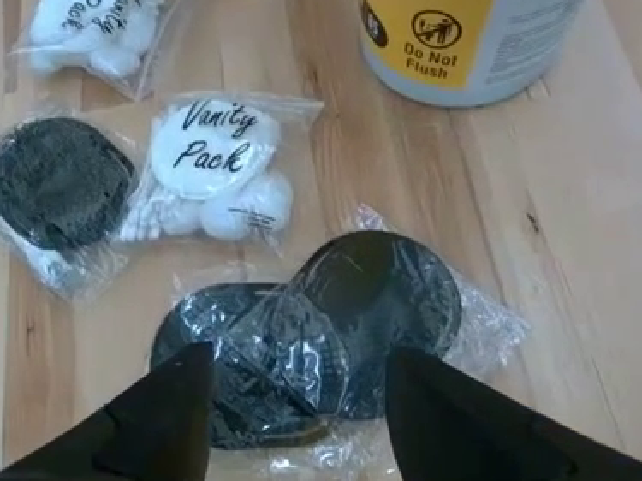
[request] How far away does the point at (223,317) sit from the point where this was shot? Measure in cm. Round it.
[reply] About 25 centimetres
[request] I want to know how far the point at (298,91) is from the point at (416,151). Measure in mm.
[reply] About 77 millimetres
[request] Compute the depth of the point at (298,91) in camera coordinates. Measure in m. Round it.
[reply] About 0.33 metres
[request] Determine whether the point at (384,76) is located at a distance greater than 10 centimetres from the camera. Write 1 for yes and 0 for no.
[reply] 1
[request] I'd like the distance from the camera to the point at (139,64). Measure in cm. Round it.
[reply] About 34 centimetres
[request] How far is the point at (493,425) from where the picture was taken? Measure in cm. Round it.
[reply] About 7 centimetres
